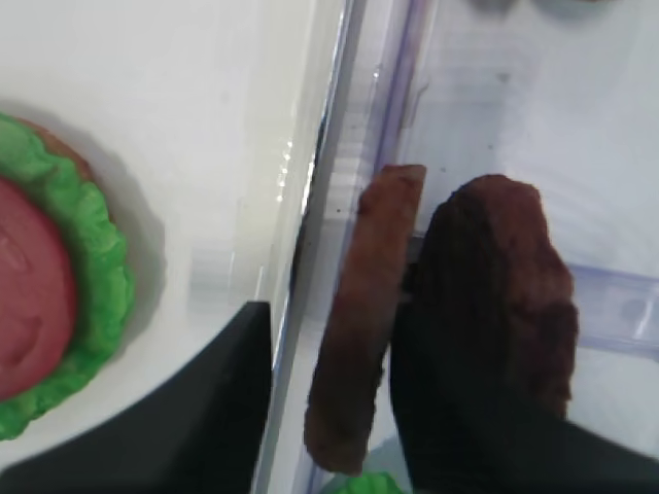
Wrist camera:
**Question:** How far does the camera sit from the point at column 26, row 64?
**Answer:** about 0.172 meters

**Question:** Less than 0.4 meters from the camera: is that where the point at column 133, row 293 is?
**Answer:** yes

